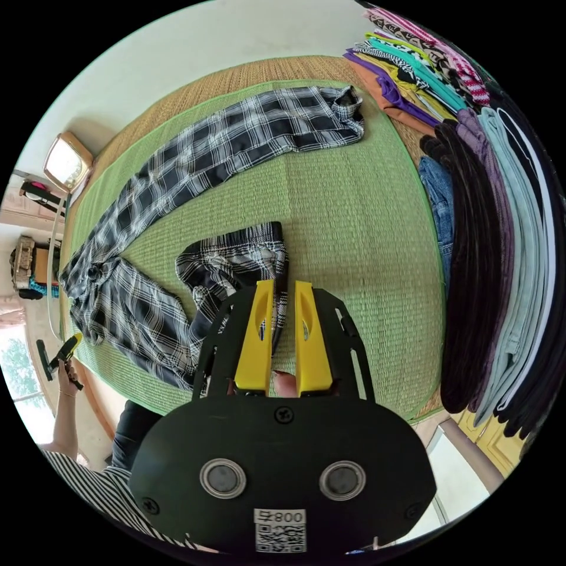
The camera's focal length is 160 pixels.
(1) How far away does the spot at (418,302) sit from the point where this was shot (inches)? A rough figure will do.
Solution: 6
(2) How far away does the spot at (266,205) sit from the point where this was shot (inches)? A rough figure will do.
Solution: 7
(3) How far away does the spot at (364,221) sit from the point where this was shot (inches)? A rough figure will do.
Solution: 6
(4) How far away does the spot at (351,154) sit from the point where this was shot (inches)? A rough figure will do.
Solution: 6
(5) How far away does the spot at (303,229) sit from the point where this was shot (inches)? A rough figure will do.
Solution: 6
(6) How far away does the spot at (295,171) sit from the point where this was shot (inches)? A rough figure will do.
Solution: 6
